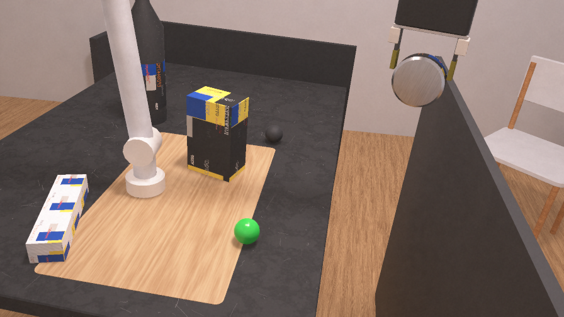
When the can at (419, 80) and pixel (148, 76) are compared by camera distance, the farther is pixel (148, 76).
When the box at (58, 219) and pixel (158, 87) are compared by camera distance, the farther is pixel (158, 87).
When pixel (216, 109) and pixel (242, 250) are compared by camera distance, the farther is pixel (216, 109).
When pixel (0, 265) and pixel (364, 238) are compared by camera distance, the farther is pixel (364, 238).
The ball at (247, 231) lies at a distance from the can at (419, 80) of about 371 millimeters.
